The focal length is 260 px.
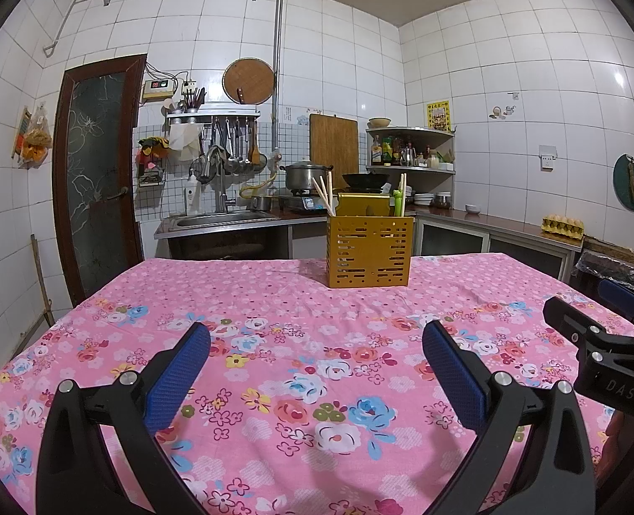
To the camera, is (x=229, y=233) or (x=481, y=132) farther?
(x=481, y=132)

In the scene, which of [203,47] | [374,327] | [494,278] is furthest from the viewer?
[203,47]

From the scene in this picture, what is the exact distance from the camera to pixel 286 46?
56.57 inches

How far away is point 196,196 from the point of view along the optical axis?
1.401 m

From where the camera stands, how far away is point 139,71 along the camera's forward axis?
3.347ft

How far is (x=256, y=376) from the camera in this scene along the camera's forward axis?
0.782ft

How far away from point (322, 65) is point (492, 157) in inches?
58.58

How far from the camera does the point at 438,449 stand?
14.3 centimetres

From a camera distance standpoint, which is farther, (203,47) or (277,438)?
(203,47)

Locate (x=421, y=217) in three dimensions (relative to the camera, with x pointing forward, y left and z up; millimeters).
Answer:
(1584, -686, 256)

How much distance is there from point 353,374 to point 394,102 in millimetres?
2479

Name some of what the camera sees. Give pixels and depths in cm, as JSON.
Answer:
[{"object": "yellow slotted utensil caddy", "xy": [368, 251], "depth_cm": 45.0}, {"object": "tabletop", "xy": [273, 304], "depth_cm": 39.4}, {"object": "green-handled utensil", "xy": [398, 201], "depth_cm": 48.4}]

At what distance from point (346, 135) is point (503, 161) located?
4.081 ft

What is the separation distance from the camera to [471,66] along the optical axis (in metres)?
1.388

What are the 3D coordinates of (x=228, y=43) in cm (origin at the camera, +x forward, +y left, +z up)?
(124.4, 60.3, 146.3)

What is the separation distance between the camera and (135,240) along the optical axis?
4.389 ft

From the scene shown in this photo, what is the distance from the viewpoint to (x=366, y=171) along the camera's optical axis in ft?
6.737

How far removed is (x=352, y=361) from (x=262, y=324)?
136mm
